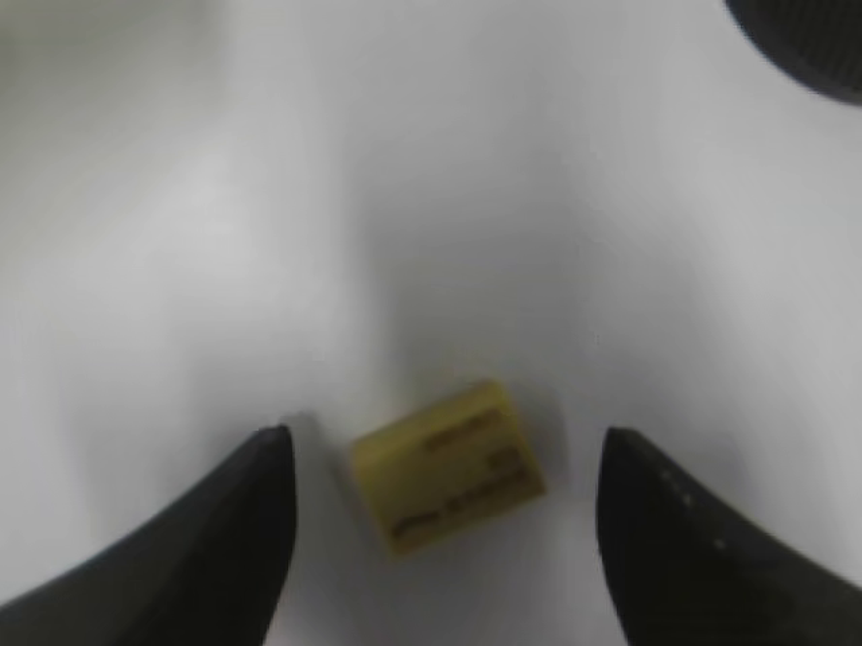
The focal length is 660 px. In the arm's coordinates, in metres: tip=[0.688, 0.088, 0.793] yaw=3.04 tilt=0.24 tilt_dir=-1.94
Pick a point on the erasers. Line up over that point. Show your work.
Erasers: pixel (449, 466)
Going straight down, the gripper lands at: (442, 468)
Gap right in the picture ≈ 0.002 m
Gap up in the picture ≈ 0.001 m
Picture right, in the arm's axes = (cos(yaw), sin(yaw)) = (cos(3.04), sin(3.04)) = (-0.995, 0.101)
Picture up, in the arm's axes = (-sin(yaw), cos(yaw)) = (-0.101, -0.995)
Move = gap right · picture right + gap up · picture up = 0.002 · (-0.995, 0.101) + 0.001 · (-0.101, -0.995) = (-0.002, -0.001) m
Target = tip + move = (0.688, 0.088) + (-0.002, -0.001) = (0.686, 0.087) m
Distance to move = √((-0.002)² + (-0.001)²) = 0.002 m
Already lined up (within 0.02 m)? 0.002 < 0.02, so yes
